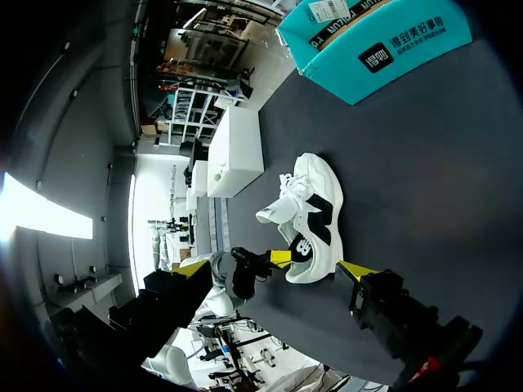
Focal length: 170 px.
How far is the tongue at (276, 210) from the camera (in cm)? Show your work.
Real size ≈ 4.3 cm
Endpoints: (272, 203), (284, 222)
Size in the image = √((284 − 272)² + (222 − 203)²) = 22 px
Depth = focal length × real size / size in the image = 170 × 4.3 / 22 = 33.2 cm
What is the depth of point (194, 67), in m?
2.327
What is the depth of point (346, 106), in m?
0.328
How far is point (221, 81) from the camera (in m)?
2.633
